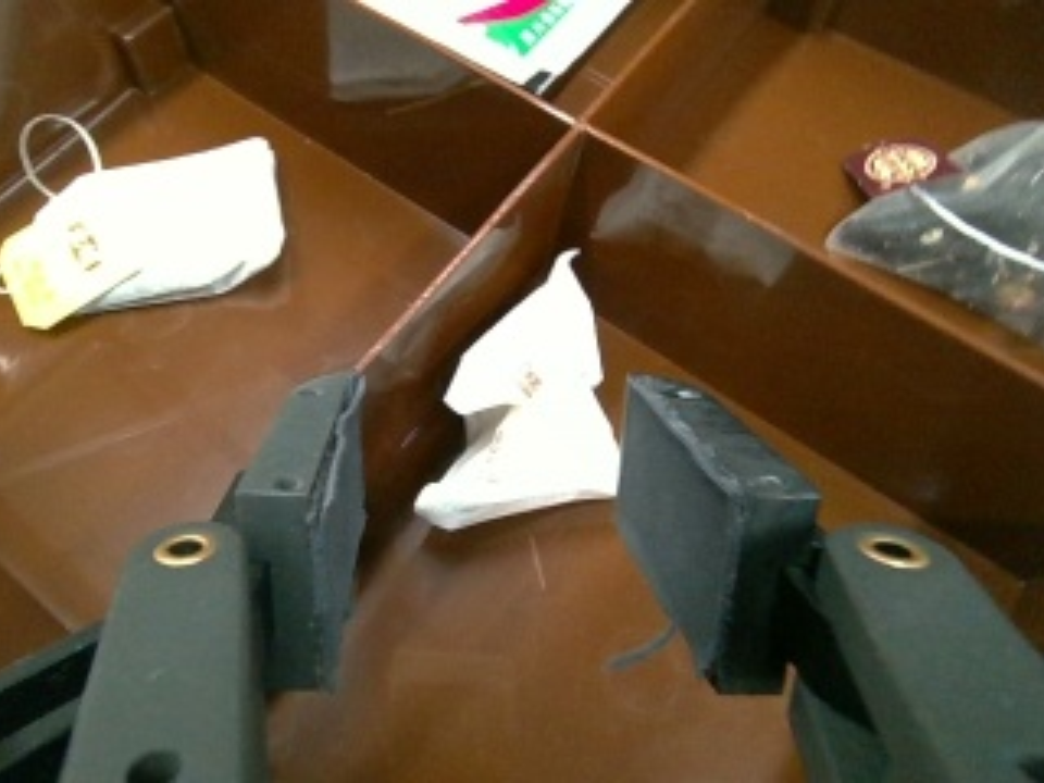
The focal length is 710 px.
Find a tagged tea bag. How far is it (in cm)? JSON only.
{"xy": [158, 233], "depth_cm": 16.3}
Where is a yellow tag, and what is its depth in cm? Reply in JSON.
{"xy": [57, 269], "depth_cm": 16.1}
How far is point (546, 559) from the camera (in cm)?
14.2
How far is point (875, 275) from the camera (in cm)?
16.9
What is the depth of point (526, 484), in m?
0.132
